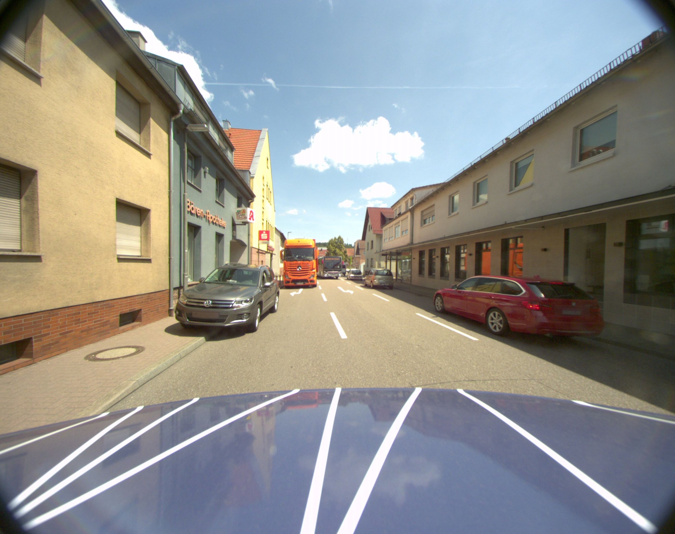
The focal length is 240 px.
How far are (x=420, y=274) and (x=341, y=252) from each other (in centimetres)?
5734

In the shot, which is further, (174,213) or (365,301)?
(365,301)

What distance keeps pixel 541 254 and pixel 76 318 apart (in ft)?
42.3

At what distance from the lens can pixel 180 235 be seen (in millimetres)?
7498

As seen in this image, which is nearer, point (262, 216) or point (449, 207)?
point (449, 207)

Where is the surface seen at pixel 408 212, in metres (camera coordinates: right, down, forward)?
(6.40, -5.22, 21.81)

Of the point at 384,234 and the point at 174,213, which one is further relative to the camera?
the point at 384,234

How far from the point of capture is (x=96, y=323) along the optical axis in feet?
15.0

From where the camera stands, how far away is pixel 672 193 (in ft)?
17.6

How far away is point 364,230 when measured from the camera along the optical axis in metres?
43.9

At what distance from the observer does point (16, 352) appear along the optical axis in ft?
11.3

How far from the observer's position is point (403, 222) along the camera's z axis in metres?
23.3

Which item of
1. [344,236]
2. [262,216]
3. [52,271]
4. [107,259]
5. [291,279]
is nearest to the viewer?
[52,271]

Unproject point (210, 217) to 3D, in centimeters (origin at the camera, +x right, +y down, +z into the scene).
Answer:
(-530, -214, 976)

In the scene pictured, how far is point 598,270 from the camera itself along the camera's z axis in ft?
25.5

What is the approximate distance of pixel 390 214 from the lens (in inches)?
1501

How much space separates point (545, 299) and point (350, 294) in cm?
1039

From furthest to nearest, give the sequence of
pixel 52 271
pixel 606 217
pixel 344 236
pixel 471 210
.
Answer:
pixel 344 236
pixel 471 210
pixel 606 217
pixel 52 271

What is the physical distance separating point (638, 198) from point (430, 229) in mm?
11752

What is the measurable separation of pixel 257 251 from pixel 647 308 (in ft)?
62.0

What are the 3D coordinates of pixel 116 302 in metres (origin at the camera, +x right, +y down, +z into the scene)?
(-4.74, 0.70, 5.06)

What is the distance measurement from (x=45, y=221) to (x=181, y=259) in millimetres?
3863

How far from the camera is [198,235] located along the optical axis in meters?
8.83
